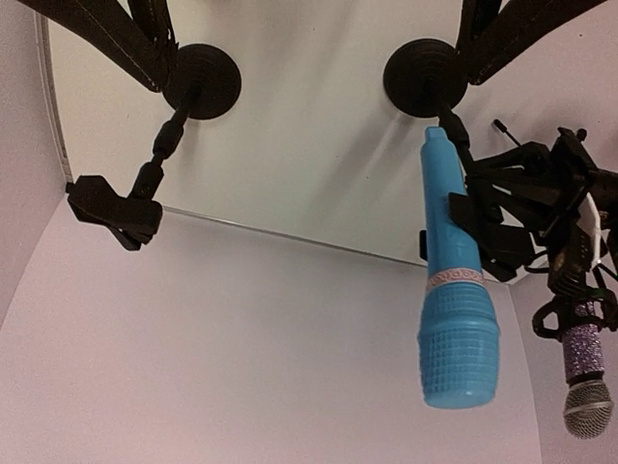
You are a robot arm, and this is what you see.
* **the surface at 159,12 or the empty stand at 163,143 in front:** The surface at 159,12
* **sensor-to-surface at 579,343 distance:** 9.1 in
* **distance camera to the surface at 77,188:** 8.3 in
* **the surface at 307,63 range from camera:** 14.7 in
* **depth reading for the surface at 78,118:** 16.5 in
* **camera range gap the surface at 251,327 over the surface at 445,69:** 8.0 in
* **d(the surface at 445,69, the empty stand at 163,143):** 13.1 in
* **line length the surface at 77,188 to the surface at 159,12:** 7.6 in
